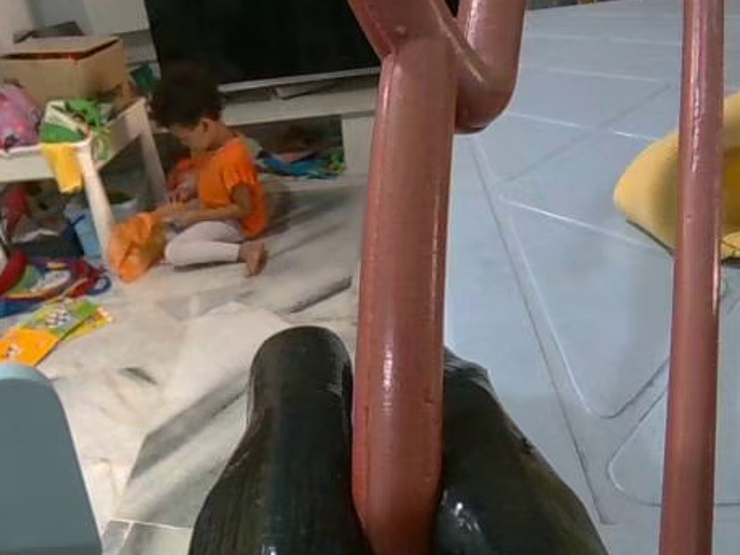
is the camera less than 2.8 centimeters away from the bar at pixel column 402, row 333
no

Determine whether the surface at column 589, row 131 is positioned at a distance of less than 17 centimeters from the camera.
no

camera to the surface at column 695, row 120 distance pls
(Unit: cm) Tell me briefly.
Roughly 15.5 centimeters from the viewpoint.

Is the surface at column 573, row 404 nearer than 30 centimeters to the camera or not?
yes

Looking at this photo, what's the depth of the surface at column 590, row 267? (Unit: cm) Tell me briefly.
Estimated at 23.3 centimeters.

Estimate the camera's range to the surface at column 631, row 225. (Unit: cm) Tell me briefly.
Roughly 26.1 centimeters.

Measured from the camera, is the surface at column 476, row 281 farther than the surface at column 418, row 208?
yes

